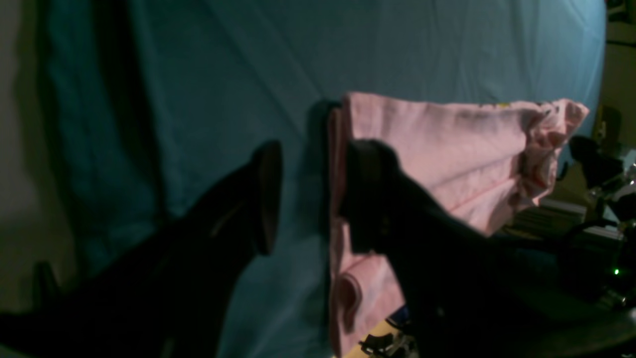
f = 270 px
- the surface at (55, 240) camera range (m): 0.107
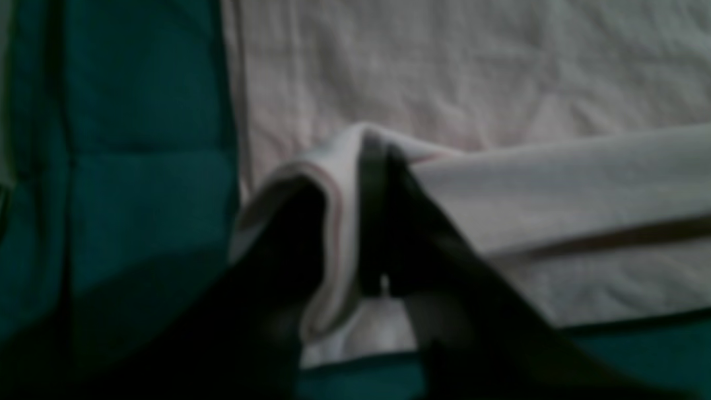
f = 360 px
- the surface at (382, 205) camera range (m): 0.097
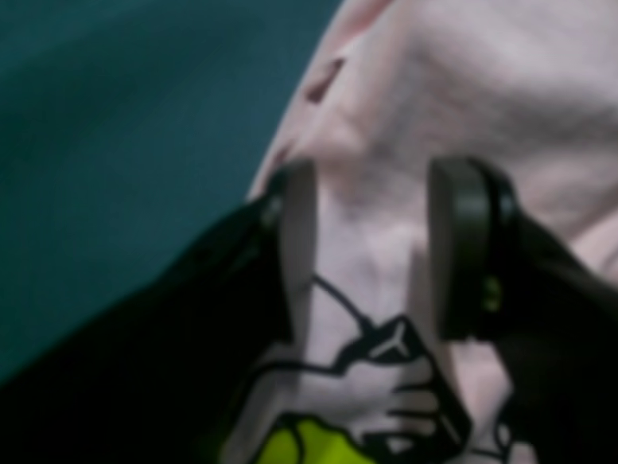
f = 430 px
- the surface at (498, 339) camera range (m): 0.087
